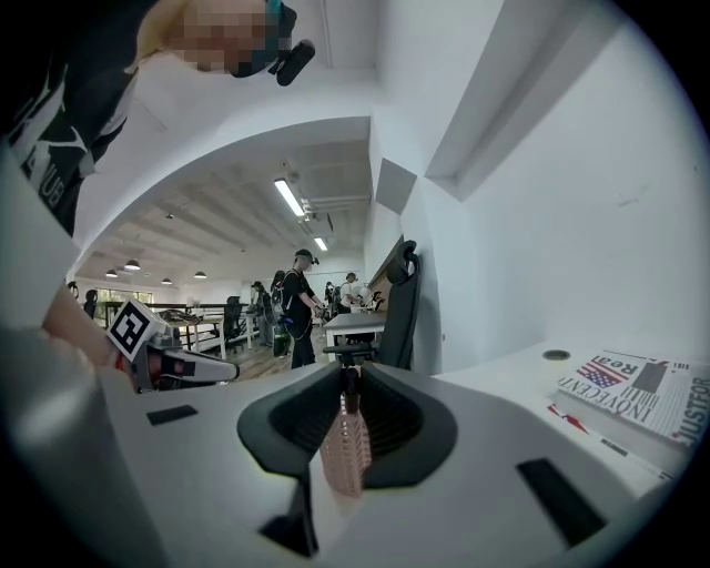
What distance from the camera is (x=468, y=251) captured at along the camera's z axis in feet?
2.097

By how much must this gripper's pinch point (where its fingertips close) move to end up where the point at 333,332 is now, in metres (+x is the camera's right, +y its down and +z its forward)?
(-0.163, 0.337, 1.142)

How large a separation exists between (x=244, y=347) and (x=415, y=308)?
13.245ft

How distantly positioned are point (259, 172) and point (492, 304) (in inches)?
140.91

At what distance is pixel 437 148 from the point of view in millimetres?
515

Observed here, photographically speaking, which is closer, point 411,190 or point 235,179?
point 411,190

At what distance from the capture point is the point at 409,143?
71.4cm

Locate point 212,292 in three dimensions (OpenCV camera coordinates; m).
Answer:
(-4.963, 0.378, 4.782)

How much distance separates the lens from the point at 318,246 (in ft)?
15.985

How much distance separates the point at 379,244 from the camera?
242.3 centimetres

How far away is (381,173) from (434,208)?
375mm

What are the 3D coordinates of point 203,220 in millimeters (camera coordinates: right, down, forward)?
(-4189, -1692, 3532)

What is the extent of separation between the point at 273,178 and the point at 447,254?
331.2 centimetres

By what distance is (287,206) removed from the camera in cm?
365.9

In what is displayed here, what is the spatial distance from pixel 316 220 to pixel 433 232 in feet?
11.219

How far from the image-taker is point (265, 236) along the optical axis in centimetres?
485.4

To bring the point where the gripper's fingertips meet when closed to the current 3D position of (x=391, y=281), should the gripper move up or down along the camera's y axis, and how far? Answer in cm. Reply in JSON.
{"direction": "up", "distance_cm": 5.4}

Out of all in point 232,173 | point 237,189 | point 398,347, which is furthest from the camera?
point 237,189

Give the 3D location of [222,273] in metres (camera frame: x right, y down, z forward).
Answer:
(-4.548, -0.274, 4.856)

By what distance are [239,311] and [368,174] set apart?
3.700 meters

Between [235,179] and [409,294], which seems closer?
[409,294]

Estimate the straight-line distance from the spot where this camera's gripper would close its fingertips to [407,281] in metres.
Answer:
0.620

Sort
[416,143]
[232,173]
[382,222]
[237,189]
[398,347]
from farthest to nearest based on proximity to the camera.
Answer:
[237,189]
[232,173]
[382,222]
[416,143]
[398,347]

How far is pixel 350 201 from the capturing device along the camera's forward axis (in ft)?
9.917

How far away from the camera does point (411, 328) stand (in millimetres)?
568

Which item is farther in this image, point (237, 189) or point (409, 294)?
point (237, 189)

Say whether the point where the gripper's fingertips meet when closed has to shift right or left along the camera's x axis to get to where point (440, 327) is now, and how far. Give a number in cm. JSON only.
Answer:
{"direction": "right", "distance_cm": 35.2}
